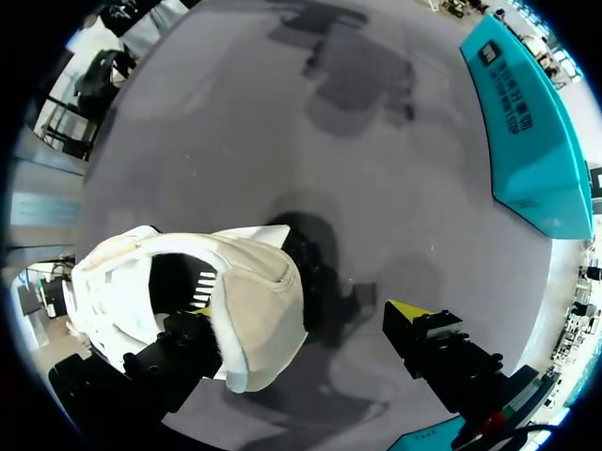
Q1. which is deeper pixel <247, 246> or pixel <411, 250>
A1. Pixel <411, 250>.

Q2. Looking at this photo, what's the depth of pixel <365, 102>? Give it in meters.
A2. 0.172 metres.

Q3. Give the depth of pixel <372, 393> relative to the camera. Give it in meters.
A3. 0.170 metres.

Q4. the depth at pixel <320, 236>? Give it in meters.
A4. 0.168 metres.

